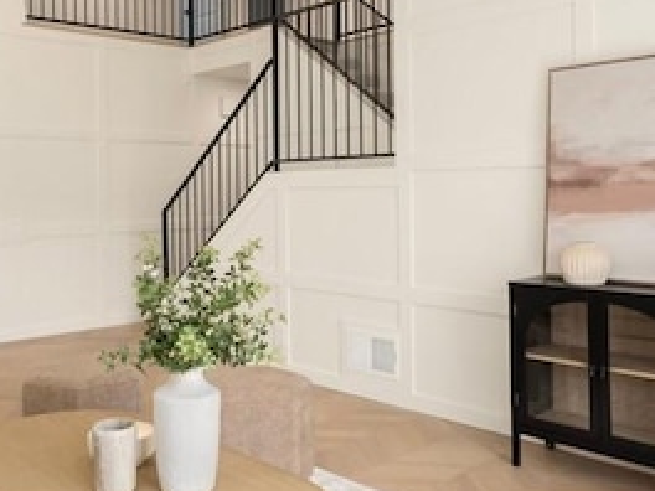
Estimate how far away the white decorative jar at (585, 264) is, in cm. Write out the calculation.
Endpoints: (559, 264), (611, 264)
Physical span ≈ 23.5 cm
Apparent span = 611 - 559 = 52 px
Focal length ≈ 750 px
Distance = focal length * physical span / apparent span = 750 * 23.5 / 52 = 338.9 cm
